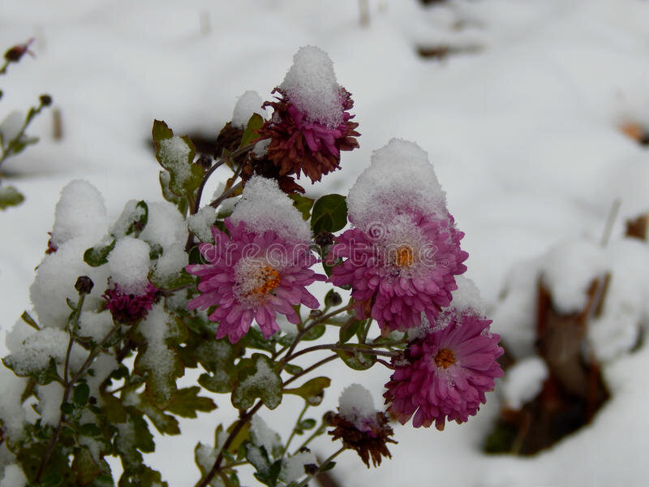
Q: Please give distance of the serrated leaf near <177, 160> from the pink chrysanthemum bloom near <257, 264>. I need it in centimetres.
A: My estimate is 6.3 centimeters.
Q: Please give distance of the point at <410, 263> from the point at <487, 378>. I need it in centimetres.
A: My estimate is 5.6 centimeters.
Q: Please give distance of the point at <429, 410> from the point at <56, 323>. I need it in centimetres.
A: My estimate is 17.4 centimeters.
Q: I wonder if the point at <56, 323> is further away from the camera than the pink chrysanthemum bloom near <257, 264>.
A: Yes
